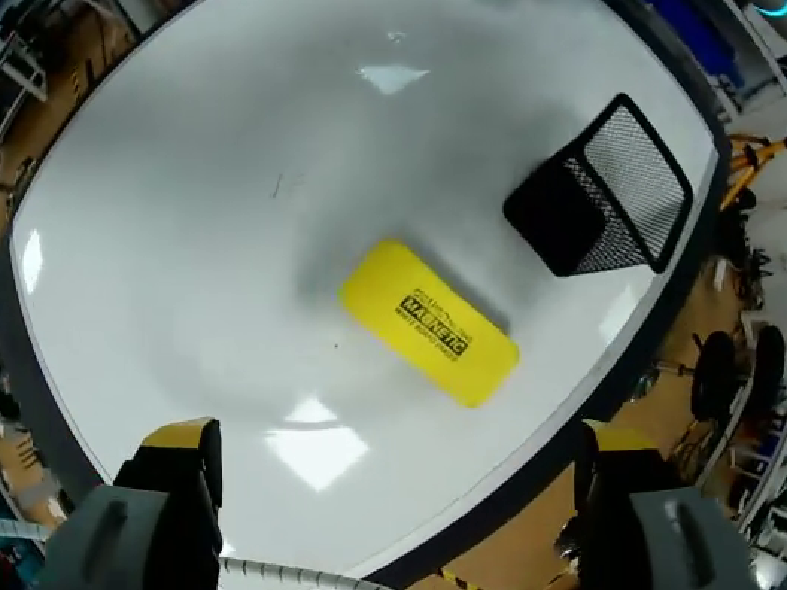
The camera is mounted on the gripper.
How much jaw opening does the yellow eraser at (395, 297) require? It's about 0.046 metres across.
How far away from the viewer does the yellow eraser at (395, 297) sit? Around 0.176 metres.
